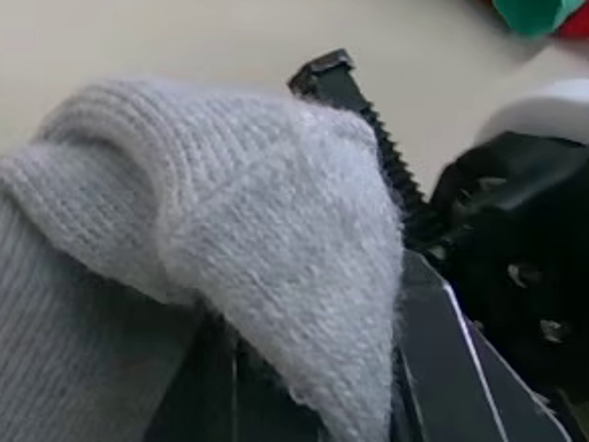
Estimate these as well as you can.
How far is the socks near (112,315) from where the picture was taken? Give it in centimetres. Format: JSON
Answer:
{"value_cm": 8.4}
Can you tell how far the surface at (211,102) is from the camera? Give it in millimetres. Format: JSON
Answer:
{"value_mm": 75}
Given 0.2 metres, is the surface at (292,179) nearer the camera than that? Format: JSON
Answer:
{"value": true}
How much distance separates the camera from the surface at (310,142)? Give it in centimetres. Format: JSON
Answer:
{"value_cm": 7.3}
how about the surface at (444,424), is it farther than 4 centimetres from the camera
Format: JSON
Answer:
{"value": true}
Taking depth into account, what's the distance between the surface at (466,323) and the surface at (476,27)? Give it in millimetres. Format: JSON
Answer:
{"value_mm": 214}
